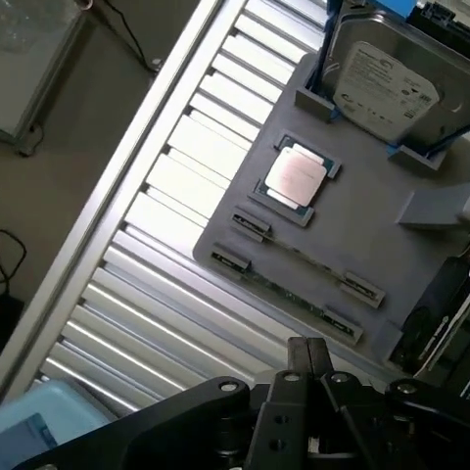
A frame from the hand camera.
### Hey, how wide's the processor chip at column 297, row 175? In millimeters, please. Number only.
42

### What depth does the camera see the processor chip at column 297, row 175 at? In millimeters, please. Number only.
320

